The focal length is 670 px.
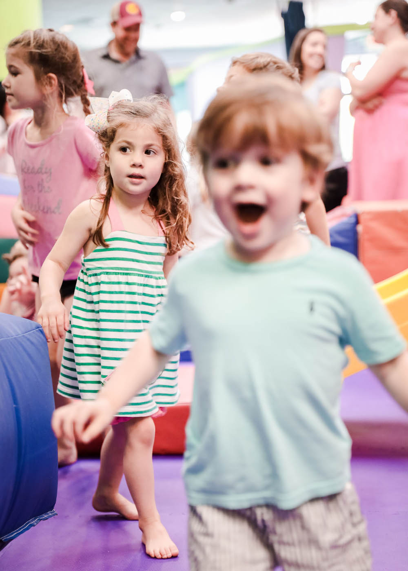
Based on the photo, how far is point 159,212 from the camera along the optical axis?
1659 mm

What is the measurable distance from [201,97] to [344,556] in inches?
468

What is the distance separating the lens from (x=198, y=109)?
40.7ft

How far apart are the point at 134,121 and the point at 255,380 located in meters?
0.91

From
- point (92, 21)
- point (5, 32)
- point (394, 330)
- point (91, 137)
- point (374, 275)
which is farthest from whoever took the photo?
point (92, 21)

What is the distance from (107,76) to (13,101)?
4.27ft

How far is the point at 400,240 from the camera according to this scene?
2.66 m

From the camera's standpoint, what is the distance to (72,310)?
1.60 meters

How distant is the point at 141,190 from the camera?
158 cm

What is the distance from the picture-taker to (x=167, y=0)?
947cm

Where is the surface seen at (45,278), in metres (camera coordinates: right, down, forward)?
(-0.36, -0.02, 1.51)

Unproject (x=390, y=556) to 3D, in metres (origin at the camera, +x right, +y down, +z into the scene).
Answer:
(0.42, 0.61, 1.50)

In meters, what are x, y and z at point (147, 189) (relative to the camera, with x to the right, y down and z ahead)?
(-0.14, -0.23, 1.60)

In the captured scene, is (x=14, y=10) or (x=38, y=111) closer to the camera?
(x=38, y=111)

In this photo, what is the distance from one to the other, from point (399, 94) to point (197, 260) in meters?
2.55

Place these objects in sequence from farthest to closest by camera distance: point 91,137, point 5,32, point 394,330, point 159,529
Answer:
1. point 5,32
2. point 91,137
3. point 159,529
4. point 394,330

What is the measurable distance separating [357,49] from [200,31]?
110 inches

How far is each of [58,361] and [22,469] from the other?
71 centimetres

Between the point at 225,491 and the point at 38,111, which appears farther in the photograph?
the point at 38,111

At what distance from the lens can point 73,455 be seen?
2.20 m

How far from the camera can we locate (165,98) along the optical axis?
6.27ft

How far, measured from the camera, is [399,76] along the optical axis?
310cm

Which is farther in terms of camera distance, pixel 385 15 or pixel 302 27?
pixel 302 27
